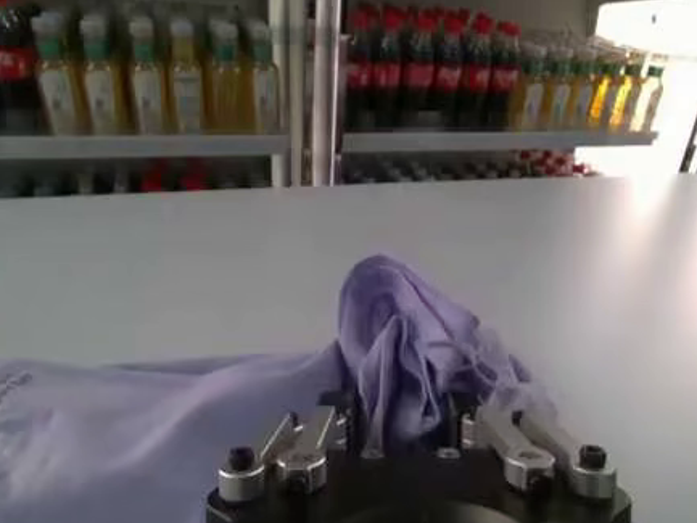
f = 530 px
Report the depth value at the point at (498,129). Report lengths in m.
=> Around 1.22 meters.
Report the depth value at the point at (361,147). Report lengths in m.
=> Around 1.13 meters.
Report the depth value at the point at (477,29). Report lengths in m.
=> Around 1.15 meters.
Report the depth value at the point at (140,184). Report lengths in m.
=> Around 1.15 meters.
Report the depth value at the point at (173,285). Report lengths in m.
=> Around 0.40 meters.
Report the depth value at the point at (137,103). Report lengths in m.
=> Around 0.99 meters.
